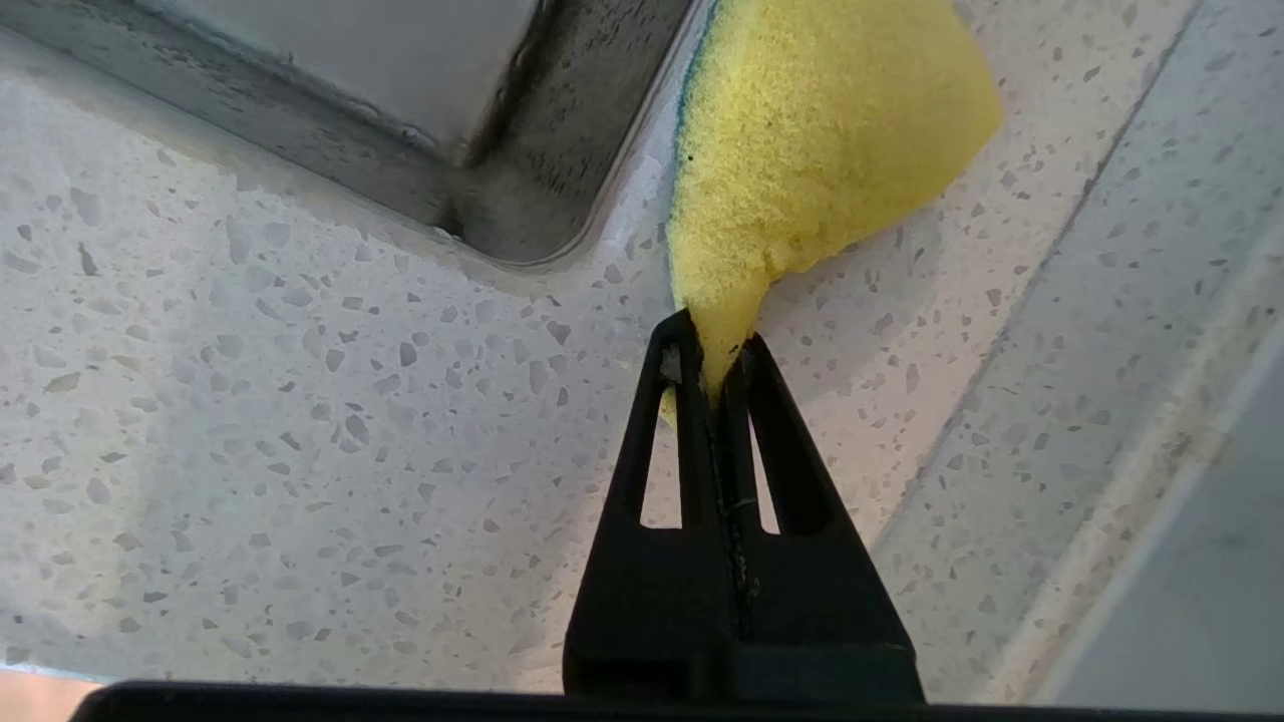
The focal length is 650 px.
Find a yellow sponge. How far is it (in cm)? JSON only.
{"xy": [813, 151], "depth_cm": 11.4}
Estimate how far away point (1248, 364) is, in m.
0.111
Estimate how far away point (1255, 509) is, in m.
0.110
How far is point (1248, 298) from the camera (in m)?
0.115
